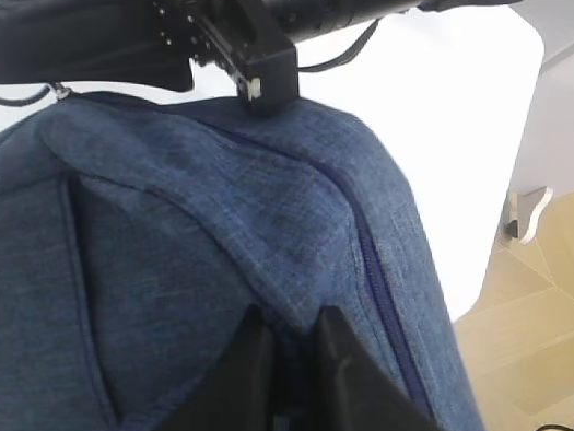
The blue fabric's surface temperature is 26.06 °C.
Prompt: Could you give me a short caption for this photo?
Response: Gripper over dark blue cloth

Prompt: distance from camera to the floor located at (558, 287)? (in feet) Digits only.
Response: 5.7

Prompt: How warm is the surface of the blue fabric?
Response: 26.06 °C

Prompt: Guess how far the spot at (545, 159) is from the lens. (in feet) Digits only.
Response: 4.6

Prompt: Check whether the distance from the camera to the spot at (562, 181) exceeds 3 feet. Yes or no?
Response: Yes.

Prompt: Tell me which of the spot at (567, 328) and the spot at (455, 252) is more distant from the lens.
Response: spot at (567, 328)

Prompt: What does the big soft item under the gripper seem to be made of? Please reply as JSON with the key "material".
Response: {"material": "fabric"}

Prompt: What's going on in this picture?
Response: A black gripper is positioned at a crumpled dark blue piece of fabric lying on a white surface, with a tan area visible off to the right.

